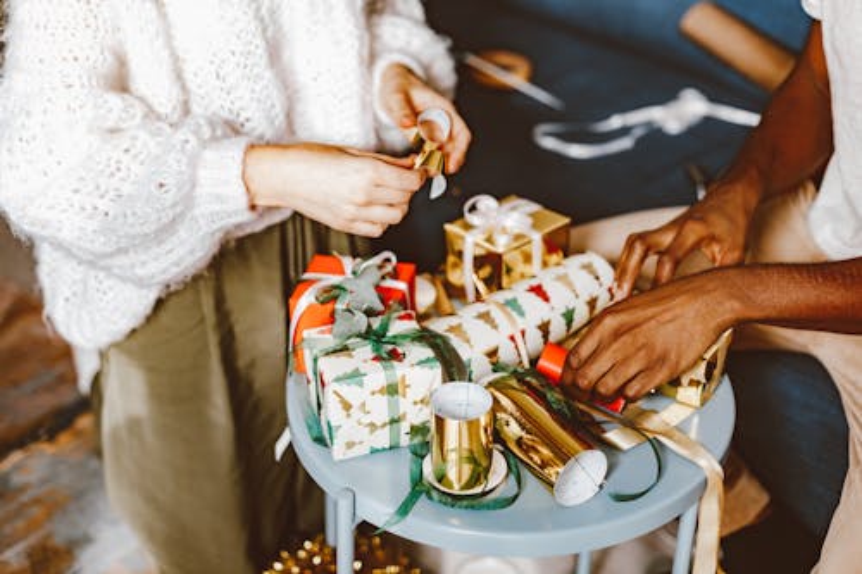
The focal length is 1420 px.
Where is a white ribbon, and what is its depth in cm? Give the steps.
Pixel: (640, 124)
Endpoints: (537, 143), (759, 114)
Size in pixels = sqrt((759 - 537)^2 + (143 - 114)^2) = 224 px
Real size ≈ 30.9 cm
Depth = focal length * real size / size in pixels = 1420 * 30.9 / 224 = 195.9 cm
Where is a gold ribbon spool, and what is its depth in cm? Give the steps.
Pixel: (461, 436)
Endpoints: (461, 492), (462, 383)
Size in pixels = sqrt((462 - 461)^2 + (492 - 383)^2) = 109 px
Real size ≈ 8.3 cm
Depth = focal length * real size / size in pixels = 1420 * 8.3 / 109 = 108.1 cm
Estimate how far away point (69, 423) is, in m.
1.875
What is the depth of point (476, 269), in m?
1.349
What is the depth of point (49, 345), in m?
2.070
